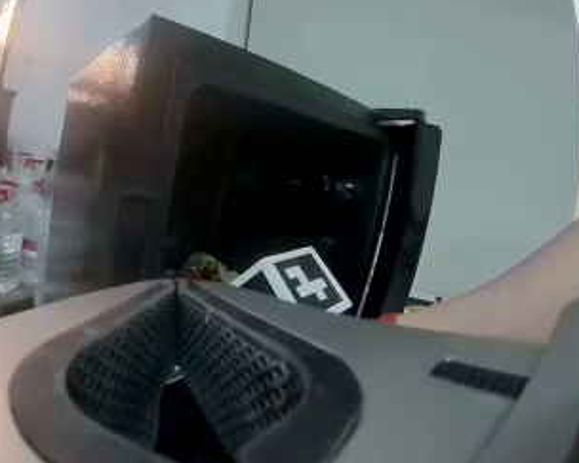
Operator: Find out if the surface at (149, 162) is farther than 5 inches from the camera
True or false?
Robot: True
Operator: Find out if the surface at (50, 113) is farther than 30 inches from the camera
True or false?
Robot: True
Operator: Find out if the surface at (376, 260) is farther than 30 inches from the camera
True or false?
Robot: False
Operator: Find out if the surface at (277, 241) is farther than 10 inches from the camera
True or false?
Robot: True
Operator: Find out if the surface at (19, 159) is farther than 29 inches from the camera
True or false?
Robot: True
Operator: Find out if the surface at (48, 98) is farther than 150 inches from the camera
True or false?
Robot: False
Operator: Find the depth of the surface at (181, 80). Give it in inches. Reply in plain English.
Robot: The camera's distance to the surface at (181, 80) comes out to 6.0 inches.
